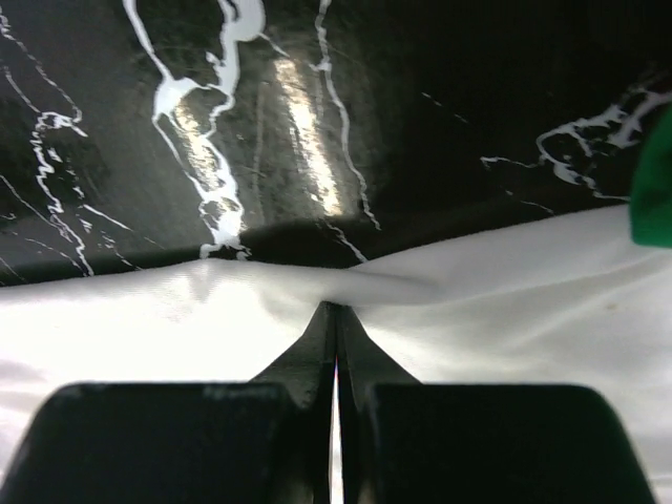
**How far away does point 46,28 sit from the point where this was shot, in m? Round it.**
0.11 meters

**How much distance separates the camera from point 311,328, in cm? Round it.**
11 centimeters

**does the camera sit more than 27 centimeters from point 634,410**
nope

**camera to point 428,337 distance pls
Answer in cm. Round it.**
15 centimeters

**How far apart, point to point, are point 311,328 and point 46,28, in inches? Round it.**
4 inches

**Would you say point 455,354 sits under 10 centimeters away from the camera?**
nope

